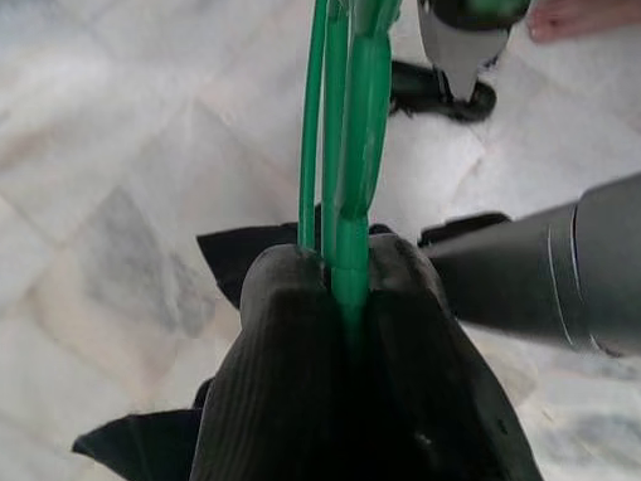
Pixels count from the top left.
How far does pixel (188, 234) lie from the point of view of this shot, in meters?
0.751 m.
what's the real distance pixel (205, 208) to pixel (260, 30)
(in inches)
10.7 in.
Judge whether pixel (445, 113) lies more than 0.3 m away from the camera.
Yes.
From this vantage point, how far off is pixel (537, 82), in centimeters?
75.0 cm.
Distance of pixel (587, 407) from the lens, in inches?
30.8 in.
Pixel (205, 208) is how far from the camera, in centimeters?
75.0 cm.
